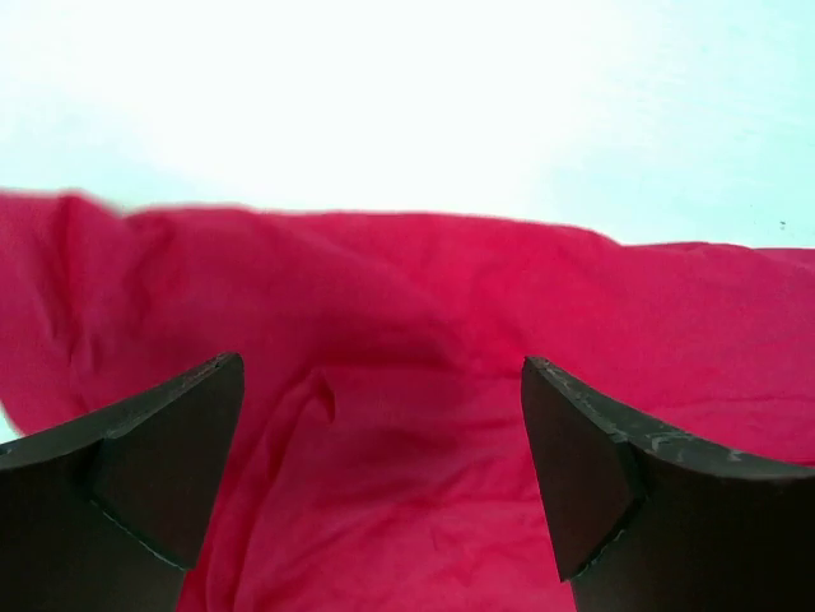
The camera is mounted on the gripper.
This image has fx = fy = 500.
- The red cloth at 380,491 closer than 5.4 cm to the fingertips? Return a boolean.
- False
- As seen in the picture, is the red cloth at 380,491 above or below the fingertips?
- Below
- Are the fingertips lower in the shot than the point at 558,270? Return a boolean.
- True
